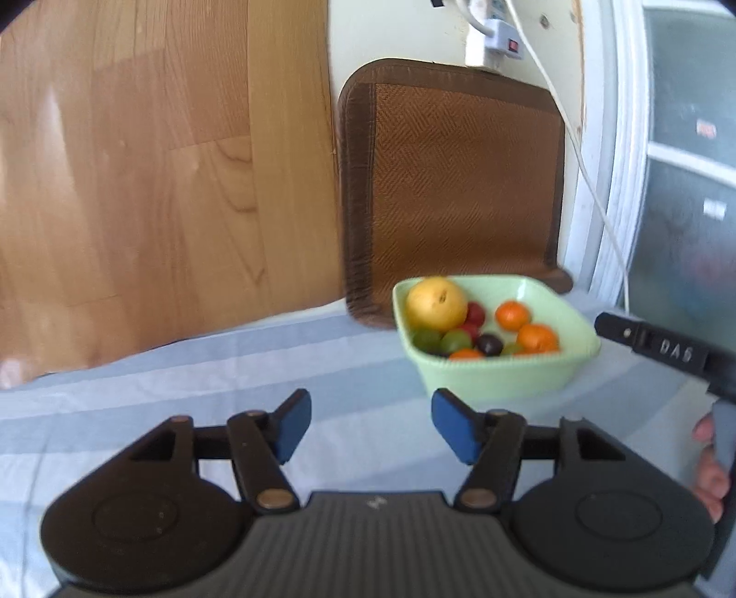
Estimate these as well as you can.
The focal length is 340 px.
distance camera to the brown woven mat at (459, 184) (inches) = 16
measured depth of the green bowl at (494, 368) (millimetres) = 233
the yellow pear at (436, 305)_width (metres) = 0.06
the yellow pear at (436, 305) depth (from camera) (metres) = 0.33
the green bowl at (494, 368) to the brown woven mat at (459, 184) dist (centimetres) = 28
